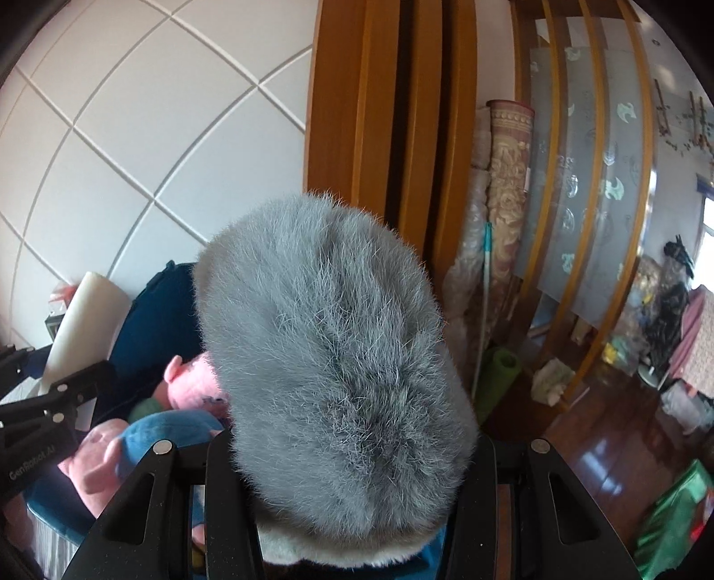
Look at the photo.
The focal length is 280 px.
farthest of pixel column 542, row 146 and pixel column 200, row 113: pixel column 542, row 146
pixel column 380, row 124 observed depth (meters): 0.555
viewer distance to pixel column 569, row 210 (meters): 0.787
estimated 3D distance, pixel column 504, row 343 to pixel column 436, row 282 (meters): 0.570
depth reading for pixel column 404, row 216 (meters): 0.710
